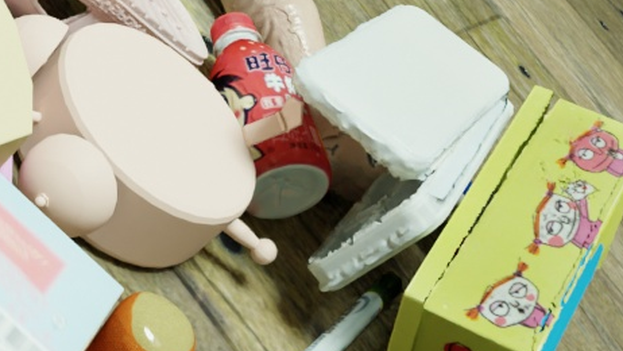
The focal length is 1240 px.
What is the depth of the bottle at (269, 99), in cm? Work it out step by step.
Edge pixels: (236, 11), (292, 217)
Real size ≈ 13.3 cm
Size in pixels = √((292 − 236)² + (217 − 11)²) = 213 px
Distance = focal length × real size / size in pixels = 1240 × 13.3 / 213 = 77.4 cm
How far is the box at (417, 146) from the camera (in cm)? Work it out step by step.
Edge pixels: (396, 5), (396, 255)
Real size ≈ 15.1 cm
Size in pixels = 255 − 5 = 250 px
Distance = focal length × real size / size in pixels = 1240 × 15.1 / 250 = 74.9 cm
